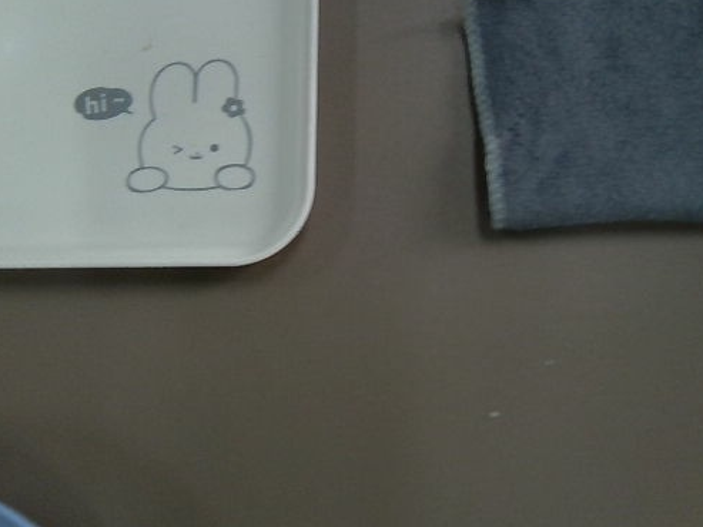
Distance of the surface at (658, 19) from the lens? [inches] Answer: approx. 11in
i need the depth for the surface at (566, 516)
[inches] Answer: approx. 11in
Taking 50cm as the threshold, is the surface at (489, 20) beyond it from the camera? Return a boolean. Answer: false
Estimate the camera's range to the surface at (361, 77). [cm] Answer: approx. 30cm
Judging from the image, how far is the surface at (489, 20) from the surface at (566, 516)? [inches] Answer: approx. 8in
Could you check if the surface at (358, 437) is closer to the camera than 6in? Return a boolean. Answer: false
